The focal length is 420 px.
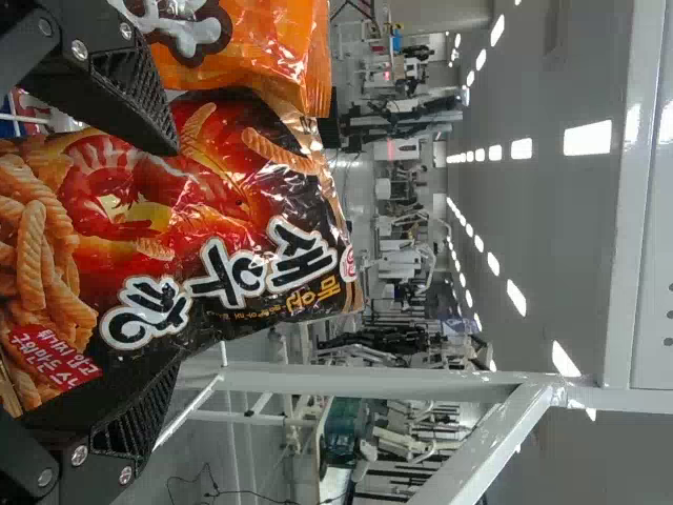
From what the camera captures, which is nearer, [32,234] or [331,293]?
[32,234]

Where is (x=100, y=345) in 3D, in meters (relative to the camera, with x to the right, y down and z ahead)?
(-0.122, 0.048, 0.208)

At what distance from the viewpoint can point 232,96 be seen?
222 mm

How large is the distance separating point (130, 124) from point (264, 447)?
2967 mm

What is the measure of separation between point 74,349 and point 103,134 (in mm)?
110

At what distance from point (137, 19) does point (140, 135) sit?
0.210 feet

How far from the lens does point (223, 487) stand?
6.995ft

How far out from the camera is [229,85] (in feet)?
0.714

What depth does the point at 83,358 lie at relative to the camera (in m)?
0.208

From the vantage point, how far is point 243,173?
220 mm

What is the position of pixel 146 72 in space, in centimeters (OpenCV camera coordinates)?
(-6.7, -6.2, 14.2)

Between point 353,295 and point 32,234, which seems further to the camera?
point 353,295

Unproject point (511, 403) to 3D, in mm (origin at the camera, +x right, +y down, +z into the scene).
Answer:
(97, 87, 234)

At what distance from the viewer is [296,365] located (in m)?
0.292

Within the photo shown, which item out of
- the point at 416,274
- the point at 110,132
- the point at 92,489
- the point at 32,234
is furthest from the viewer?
the point at 416,274

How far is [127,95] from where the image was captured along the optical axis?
132 millimetres

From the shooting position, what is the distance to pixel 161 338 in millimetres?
221

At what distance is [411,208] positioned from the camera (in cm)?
619.3

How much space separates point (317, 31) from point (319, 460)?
1.629 metres

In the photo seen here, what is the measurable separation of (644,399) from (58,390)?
330 millimetres

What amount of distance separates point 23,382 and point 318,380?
0.531 ft

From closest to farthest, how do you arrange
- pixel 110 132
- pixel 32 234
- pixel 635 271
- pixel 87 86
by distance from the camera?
pixel 87 86 < pixel 110 132 < pixel 32 234 < pixel 635 271

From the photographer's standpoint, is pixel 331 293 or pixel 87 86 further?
pixel 331 293
